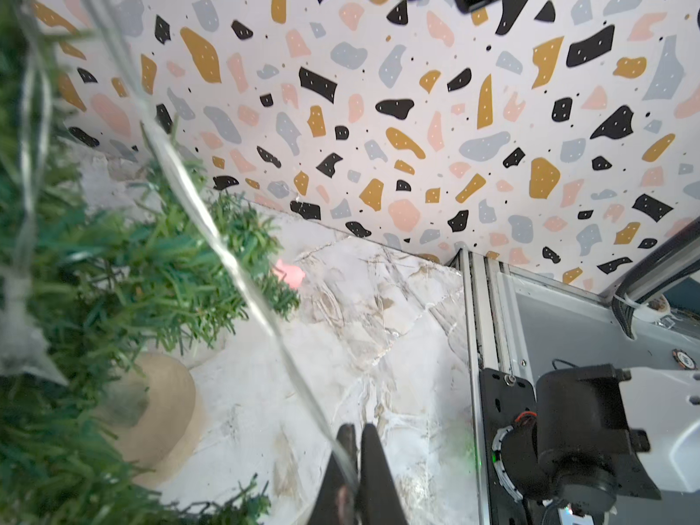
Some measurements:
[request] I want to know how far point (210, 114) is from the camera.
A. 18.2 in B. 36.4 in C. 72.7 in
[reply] A
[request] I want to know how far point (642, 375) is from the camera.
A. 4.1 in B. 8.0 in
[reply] B
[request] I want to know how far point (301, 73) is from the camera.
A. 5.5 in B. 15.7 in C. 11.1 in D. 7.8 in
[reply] B
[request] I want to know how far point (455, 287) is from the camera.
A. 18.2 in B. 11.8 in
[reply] A
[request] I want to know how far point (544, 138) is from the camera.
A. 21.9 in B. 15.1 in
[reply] B
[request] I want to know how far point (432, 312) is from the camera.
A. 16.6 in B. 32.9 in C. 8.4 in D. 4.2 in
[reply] A
